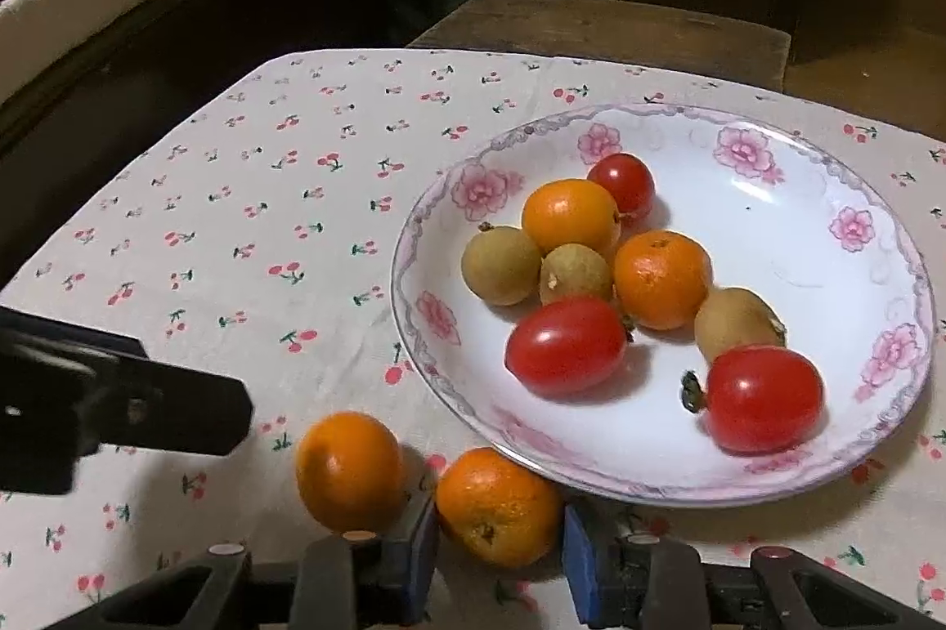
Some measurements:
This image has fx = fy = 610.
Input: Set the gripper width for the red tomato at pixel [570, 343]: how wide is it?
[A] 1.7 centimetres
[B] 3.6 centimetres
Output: B
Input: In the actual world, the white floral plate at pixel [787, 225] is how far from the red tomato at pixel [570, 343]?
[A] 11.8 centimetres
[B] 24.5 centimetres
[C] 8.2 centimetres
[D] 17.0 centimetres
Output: A
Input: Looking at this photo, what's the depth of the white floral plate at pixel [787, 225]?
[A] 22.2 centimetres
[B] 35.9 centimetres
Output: A
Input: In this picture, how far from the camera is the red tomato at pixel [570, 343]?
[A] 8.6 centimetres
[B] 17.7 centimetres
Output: B
